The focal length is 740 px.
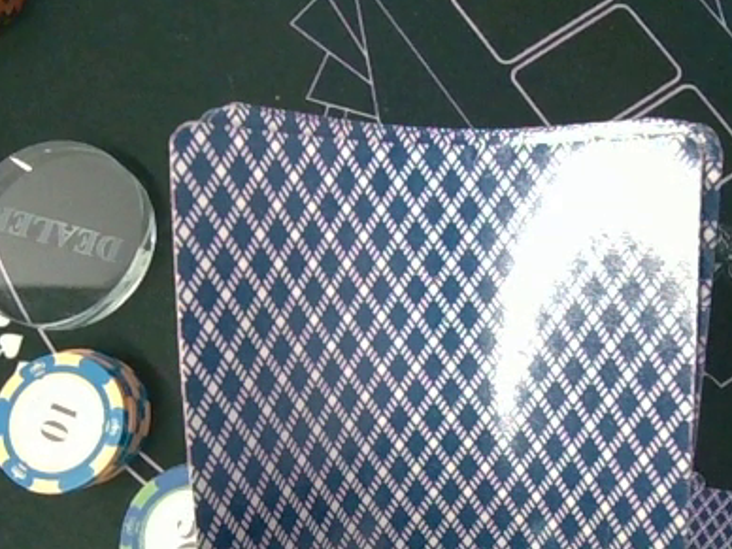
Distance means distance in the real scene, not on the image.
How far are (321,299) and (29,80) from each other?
227 mm

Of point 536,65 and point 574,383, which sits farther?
point 536,65

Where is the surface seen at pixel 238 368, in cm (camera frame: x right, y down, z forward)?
(-1.3, 1.0, 7.8)

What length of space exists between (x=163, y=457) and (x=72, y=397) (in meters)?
0.03

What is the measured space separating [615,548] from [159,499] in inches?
6.10

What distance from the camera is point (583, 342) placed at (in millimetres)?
78

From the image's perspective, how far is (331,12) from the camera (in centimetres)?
25.6

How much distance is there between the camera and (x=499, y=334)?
3.11 inches

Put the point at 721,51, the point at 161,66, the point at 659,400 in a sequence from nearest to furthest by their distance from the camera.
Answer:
the point at 659,400 < the point at 721,51 < the point at 161,66

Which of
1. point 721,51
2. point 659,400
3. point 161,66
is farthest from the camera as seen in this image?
point 161,66

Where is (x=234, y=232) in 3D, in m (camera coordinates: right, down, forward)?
(-0.013, -0.004, 0.079)

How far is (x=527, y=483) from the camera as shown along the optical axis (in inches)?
3.06

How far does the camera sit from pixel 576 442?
0.254ft

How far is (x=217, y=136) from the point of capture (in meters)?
0.08

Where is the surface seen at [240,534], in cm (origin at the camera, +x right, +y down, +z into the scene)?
(-1.3, 2.8, 7.7)

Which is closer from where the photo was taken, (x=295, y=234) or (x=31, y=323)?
(x=295, y=234)

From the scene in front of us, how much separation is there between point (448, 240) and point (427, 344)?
1.1cm

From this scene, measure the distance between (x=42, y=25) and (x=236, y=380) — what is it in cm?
23.8

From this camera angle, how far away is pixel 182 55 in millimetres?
260

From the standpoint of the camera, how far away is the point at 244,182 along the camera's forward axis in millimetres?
79

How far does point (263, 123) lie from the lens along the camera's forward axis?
79 mm
